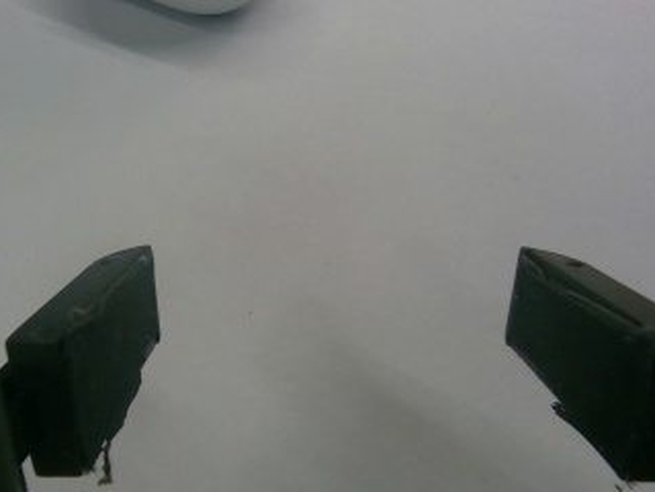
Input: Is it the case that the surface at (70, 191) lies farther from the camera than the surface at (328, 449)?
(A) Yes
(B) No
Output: (A)
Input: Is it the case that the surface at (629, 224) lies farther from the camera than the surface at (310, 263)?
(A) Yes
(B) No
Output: (A)
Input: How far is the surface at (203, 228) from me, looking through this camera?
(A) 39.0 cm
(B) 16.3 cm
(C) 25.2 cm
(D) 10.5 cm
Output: (B)
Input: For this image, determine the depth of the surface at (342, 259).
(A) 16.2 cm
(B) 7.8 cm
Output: (A)
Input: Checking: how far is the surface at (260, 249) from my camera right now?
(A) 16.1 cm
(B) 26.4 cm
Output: (A)
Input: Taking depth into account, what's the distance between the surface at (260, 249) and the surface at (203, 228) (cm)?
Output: 2.3 cm
